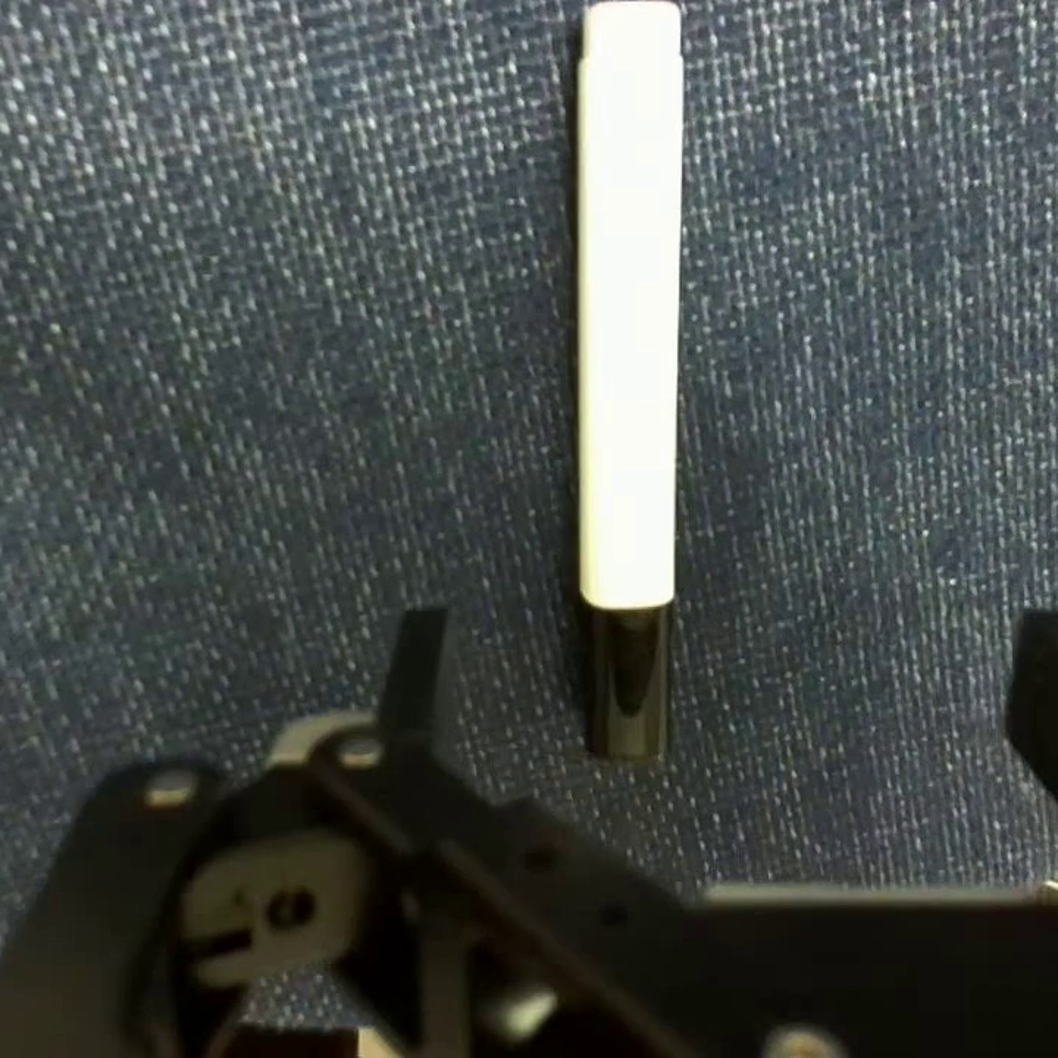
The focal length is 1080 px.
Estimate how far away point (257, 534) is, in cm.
21.0
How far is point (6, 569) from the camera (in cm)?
20.7
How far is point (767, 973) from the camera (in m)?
0.077
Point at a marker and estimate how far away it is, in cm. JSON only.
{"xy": [629, 325], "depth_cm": 19.5}
